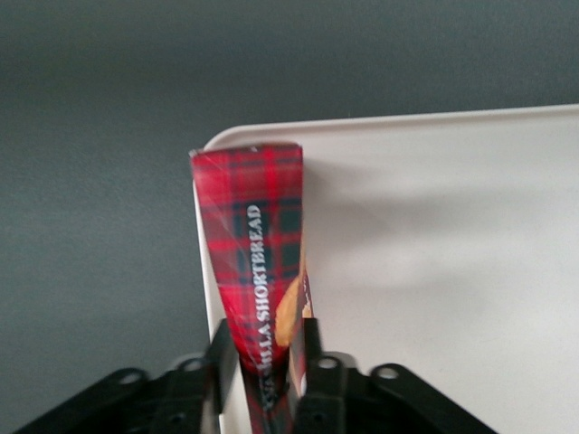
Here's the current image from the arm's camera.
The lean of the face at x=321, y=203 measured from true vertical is 89 degrees.
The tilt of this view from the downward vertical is 6 degrees.
